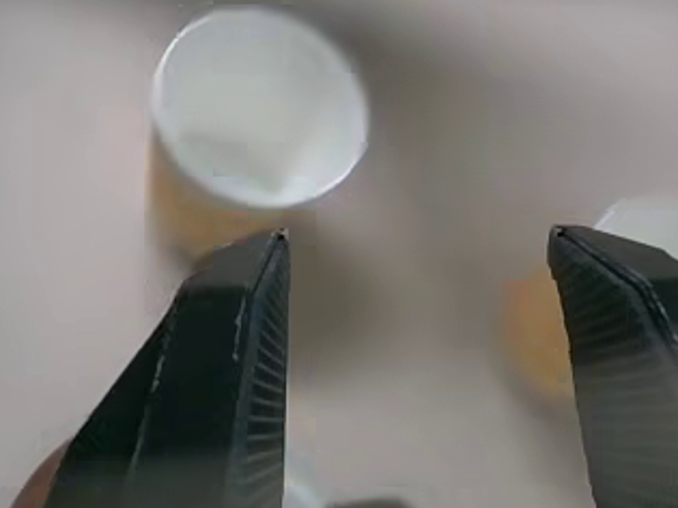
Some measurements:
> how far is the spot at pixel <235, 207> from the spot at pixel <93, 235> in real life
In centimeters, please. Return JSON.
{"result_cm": 7.8}
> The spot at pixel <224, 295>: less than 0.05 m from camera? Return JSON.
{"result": false}
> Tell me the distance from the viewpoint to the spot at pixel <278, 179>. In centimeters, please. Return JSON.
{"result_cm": 34.3}
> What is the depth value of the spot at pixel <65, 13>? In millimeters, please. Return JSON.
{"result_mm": 348}
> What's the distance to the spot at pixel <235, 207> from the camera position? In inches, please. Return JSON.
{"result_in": 10.9}
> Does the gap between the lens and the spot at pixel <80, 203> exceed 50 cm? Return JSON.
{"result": false}
